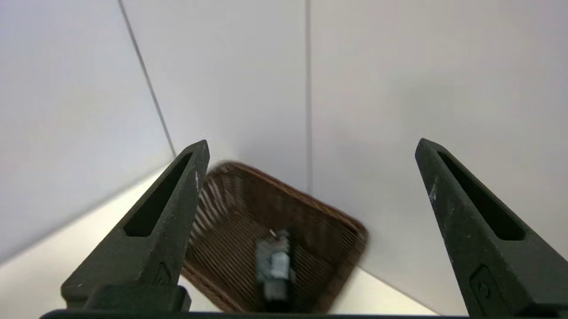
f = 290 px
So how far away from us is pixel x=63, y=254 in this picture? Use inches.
In this image, the depth of pixel x=63, y=254 is roughly 20.2 in.
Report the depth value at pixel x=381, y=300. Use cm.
The camera is separated from pixel x=381, y=300 by 43.0 cm.
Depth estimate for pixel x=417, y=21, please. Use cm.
The depth of pixel x=417, y=21 is 23.8 cm.
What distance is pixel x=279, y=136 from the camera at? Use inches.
The estimated depth of pixel x=279, y=136 from the camera is 17.1 in.
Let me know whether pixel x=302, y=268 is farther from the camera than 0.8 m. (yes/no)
No
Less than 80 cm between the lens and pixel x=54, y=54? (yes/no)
Yes
